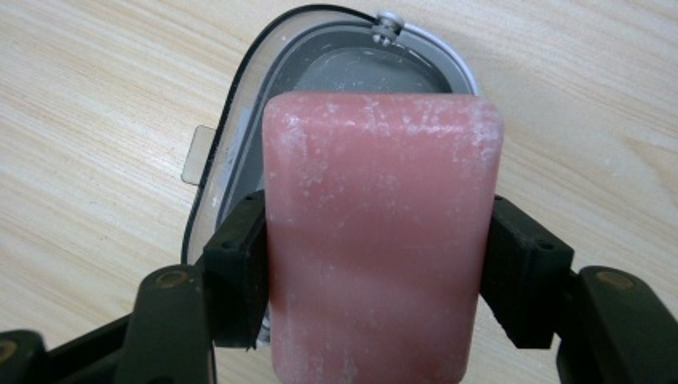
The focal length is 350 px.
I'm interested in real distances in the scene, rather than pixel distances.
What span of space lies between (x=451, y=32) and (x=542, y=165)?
7.4 cm

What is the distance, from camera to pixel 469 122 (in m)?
0.070

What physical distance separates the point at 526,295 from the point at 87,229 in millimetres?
225

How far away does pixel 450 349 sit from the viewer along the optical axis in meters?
0.083

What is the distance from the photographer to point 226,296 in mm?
73

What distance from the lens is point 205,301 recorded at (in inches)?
2.50

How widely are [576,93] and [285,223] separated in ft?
0.492

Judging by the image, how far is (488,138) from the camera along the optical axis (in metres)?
0.070

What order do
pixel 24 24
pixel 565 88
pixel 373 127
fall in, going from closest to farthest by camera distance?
pixel 373 127
pixel 565 88
pixel 24 24

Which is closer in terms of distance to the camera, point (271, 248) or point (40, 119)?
point (271, 248)

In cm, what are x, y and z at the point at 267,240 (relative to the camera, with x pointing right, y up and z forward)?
(-1.7, -1.2, 8.3)

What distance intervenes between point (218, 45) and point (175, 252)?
113mm

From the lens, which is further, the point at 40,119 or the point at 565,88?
the point at 40,119

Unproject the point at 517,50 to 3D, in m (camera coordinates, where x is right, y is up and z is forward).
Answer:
(0.080, 0.064, 0.155)

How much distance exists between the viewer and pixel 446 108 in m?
0.071

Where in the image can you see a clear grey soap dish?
[240,144]

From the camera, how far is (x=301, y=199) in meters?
0.076

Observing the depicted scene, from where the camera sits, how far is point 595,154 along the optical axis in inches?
6.19
